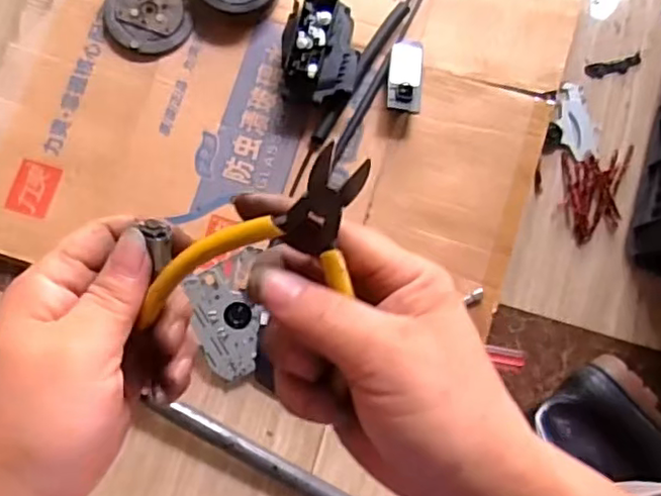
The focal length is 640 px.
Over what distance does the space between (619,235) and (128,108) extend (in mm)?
601

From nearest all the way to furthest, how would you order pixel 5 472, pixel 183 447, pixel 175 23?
pixel 5 472, pixel 183 447, pixel 175 23

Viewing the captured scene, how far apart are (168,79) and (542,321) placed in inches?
20.67

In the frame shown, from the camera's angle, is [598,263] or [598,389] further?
[598,263]

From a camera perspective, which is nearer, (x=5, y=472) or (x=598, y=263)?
(x=5, y=472)

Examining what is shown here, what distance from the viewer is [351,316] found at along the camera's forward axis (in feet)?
0.75

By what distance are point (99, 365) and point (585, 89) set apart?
2.420 feet

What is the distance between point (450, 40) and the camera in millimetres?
789

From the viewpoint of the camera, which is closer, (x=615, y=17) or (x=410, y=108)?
(x=410, y=108)

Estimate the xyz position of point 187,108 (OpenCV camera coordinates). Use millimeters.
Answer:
(-169, -164, 753)

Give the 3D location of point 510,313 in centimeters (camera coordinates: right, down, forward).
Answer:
(21.2, 7.8, 75.6)

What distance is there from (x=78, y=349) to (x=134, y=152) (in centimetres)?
54.5

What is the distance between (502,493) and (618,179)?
25.64 inches

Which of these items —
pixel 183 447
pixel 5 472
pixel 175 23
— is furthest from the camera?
pixel 175 23

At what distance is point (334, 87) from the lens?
0.73 m

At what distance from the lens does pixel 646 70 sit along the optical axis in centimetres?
81.6

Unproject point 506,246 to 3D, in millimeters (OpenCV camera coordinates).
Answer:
(202, -1, 742)

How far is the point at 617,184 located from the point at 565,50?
0.564 feet

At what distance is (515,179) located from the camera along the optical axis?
0.74 metres

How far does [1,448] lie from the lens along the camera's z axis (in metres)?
0.22

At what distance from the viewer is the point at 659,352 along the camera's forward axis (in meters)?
0.76

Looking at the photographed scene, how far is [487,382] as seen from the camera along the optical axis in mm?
238

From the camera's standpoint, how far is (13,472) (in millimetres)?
220
